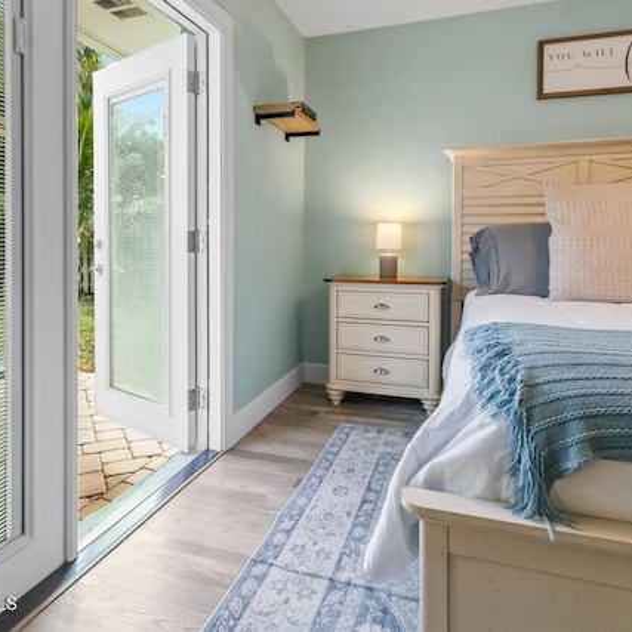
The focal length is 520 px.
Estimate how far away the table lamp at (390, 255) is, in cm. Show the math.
Endpoints: (389, 222), (388, 280)
Actual span ≈ 35.8 cm
Span in the image = √((389 - 388)² + (280 - 222)²) = 58 px
Distance from the camera = focal length · actual span / span in the image = 520 · 35.8 / 58 = 321.0 cm
